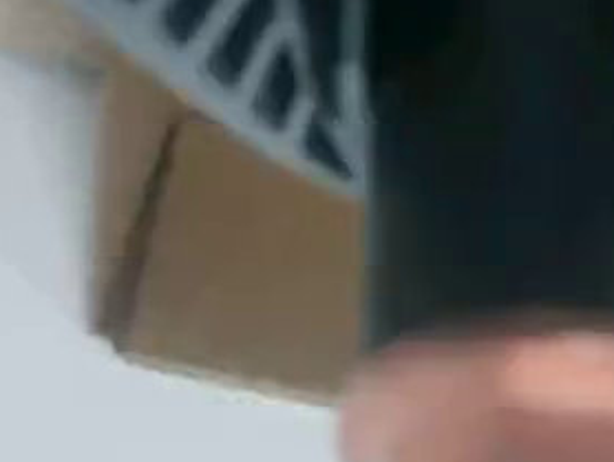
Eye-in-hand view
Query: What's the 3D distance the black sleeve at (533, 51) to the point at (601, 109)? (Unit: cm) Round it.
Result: 1 cm.
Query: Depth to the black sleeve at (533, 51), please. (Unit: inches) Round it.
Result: 4 in.
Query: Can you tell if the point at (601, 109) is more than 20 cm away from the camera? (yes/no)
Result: No.
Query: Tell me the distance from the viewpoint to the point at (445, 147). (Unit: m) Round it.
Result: 0.11 m.
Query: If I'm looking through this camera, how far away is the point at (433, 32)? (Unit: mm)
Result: 113 mm.
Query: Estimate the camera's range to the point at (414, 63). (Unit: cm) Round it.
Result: 11 cm.
